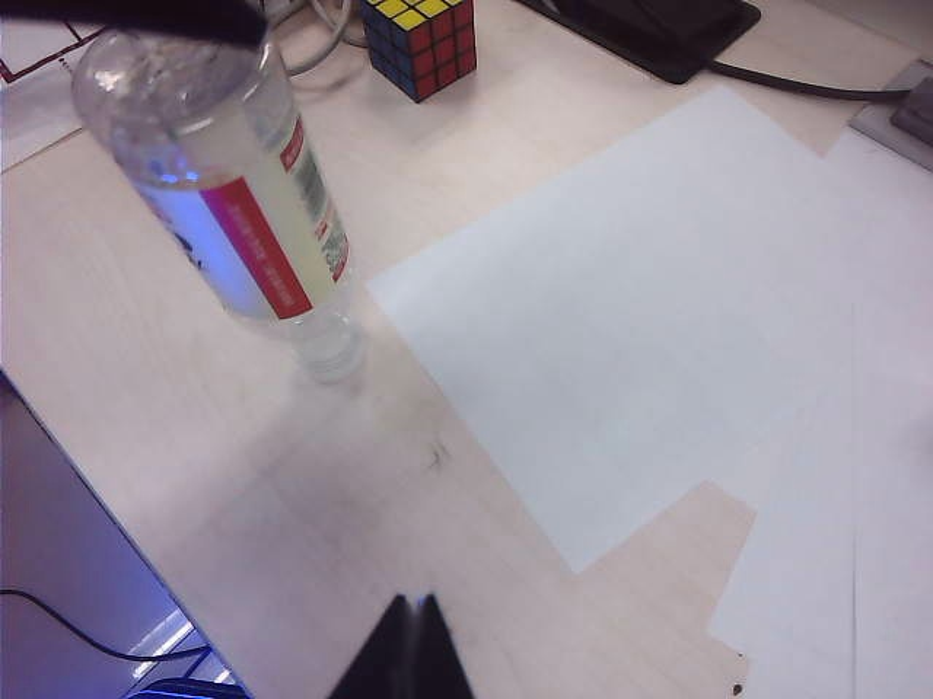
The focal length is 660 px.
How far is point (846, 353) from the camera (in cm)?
37.0
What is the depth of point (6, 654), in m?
1.071
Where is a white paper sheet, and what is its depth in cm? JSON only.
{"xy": [620, 328], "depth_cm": 38.4}
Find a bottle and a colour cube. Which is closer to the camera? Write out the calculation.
Bottle: at (196, 117), depth ≈ 20.2 cm
Colour cube: at (423, 40), depth ≈ 44.8 cm
Depths: 20.2 < 44.8
Answer: bottle
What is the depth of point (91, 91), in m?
0.205
